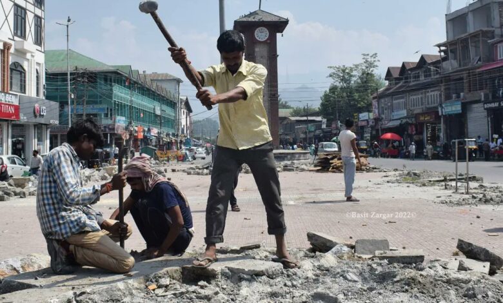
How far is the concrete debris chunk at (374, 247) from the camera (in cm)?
497.7
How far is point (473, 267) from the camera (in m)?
4.31
